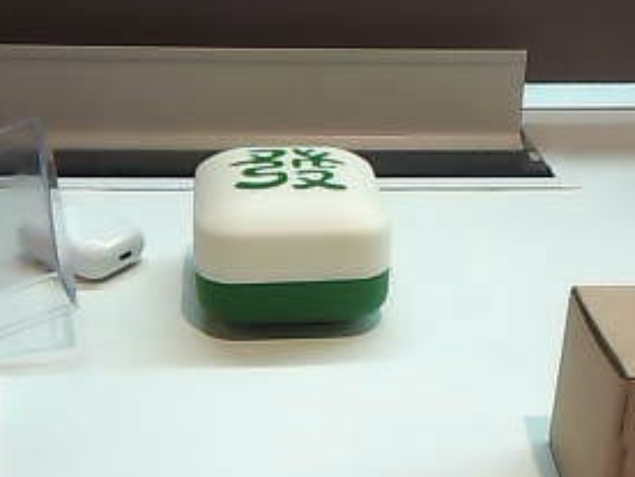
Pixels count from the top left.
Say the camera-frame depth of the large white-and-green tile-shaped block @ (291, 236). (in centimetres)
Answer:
43.7 cm.
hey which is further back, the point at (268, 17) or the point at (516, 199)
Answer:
The point at (268, 17).
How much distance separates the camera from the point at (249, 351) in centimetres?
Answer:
44.9 cm.
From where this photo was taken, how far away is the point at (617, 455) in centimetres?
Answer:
31.9 cm.
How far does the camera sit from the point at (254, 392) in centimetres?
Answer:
41.9 cm.
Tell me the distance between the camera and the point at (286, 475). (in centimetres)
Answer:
36.9 cm.
